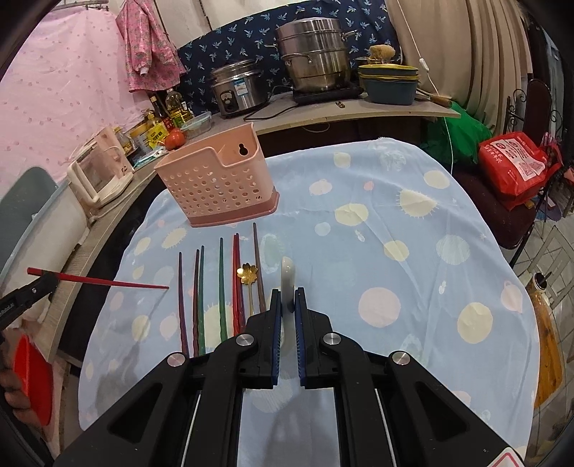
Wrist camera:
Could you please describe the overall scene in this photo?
A table with a pale blue polka-dot cloth stands in a cluttered kitchen, with a pinkish box-shaped holder and several thin, dark sticks on it. Black gripper parts reach in from the bottom edge, and another thin stick extends from a dark mechanism on the left. Behind the table, a counter holds metal pots, bottles and other kitchen items.

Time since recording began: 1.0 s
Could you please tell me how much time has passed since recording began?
1.0 s

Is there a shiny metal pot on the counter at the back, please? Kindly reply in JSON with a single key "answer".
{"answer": "yes"}

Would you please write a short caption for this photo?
A robot gripper works over a polka-dot table in a busy kitchen.

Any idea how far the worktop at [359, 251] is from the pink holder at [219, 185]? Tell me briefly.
The 3D distance between the worktop at [359, 251] and the pink holder at [219, 185] comes to 0.238 meters.

